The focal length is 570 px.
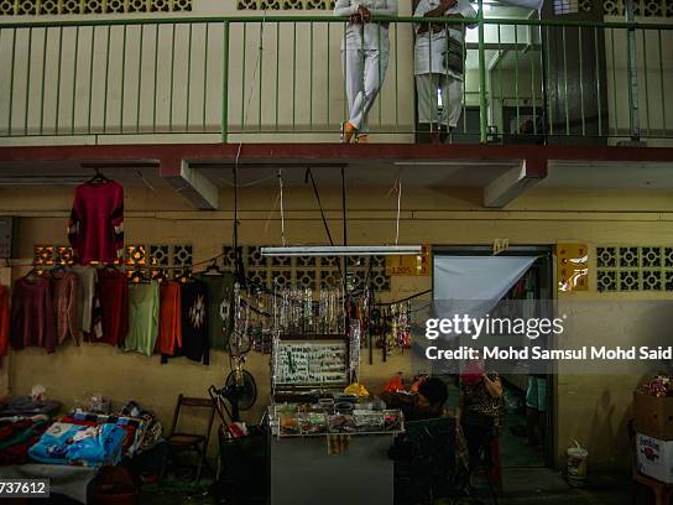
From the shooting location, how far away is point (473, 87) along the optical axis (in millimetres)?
9912

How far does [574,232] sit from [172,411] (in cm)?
567

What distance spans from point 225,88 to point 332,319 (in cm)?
278

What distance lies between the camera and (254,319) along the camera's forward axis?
6796mm

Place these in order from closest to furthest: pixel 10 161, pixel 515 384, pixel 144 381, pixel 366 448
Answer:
pixel 366 448, pixel 10 161, pixel 144 381, pixel 515 384

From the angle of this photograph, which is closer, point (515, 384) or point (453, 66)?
point (453, 66)

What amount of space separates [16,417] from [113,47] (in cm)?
472

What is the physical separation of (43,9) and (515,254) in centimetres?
712

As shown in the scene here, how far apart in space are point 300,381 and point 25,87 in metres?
5.34

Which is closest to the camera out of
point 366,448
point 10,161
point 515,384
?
point 366,448

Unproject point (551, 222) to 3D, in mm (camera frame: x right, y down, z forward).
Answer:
(2806, -397, 7376)

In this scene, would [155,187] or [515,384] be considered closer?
[155,187]

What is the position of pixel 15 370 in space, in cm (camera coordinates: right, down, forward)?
(-411, 151, 730)

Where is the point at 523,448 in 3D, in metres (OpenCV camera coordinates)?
(2.73, 2.85, 8.21)

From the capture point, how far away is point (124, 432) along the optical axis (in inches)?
235

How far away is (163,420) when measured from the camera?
7.19 metres

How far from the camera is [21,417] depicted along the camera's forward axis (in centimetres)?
647

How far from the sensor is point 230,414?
7.05 meters

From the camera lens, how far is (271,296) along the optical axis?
6.75 m

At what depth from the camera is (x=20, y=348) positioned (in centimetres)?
723

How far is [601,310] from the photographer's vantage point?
24.0ft

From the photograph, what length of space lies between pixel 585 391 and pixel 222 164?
17.5 feet

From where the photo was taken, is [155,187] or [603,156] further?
[155,187]
